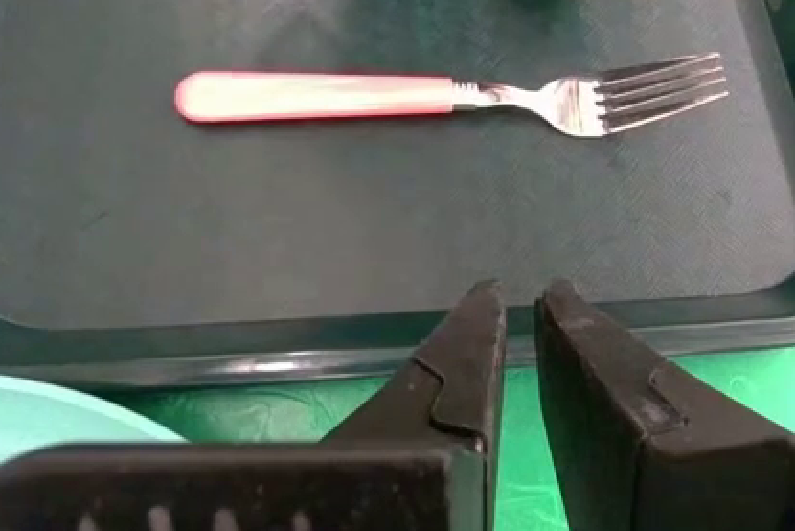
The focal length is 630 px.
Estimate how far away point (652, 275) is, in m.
0.220
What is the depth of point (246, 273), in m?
0.204
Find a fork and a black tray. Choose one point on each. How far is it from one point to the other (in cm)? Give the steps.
Fork: at (602, 104), depth ≈ 24.4 cm
Black tray: at (113, 244), depth ≈ 20.2 cm
Gap across the image ≈ 17.6 cm
Depth gap = 24.4 - 20.2 = 4.2 cm
Straight-line distance = sqrt(gap across the image^2 + depth gap^2) = sqrt(17.6^2 + 4.2^2) = 18.1 cm
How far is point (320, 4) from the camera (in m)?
0.246
